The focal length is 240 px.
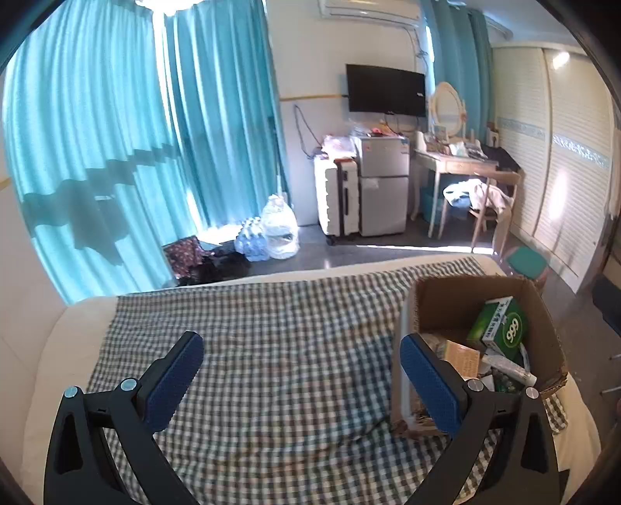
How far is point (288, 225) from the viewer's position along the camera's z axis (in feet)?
5.562

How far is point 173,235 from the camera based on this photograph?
1.755 m

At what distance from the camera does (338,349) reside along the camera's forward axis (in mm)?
436

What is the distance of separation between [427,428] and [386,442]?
4.28 inches

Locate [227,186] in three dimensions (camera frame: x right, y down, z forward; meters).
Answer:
(-0.672, -0.731, 2.035)

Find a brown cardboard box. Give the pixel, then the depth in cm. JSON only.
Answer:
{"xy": [458, 299], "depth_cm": 36.6}

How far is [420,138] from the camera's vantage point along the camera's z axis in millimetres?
1612

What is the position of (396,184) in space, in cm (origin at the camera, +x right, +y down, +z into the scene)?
(72.4, -62.8, 165.2)

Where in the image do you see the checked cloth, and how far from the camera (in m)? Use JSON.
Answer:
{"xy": [272, 330], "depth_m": 0.493}

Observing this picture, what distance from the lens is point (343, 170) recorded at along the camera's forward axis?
1571mm

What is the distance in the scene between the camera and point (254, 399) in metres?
0.377

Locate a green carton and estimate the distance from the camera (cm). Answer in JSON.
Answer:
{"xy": [501, 326], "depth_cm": 27.5}

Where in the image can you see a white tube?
(509,367)

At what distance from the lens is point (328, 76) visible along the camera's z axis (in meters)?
1.470

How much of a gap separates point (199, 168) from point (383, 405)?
2.181 meters

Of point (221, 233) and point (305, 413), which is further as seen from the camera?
point (221, 233)

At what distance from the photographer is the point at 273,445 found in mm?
307

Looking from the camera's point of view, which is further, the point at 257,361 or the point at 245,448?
the point at 257,361

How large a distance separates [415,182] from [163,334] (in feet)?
7.197

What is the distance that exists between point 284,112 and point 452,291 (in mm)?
1866

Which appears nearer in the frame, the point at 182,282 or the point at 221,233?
the point at 182,282
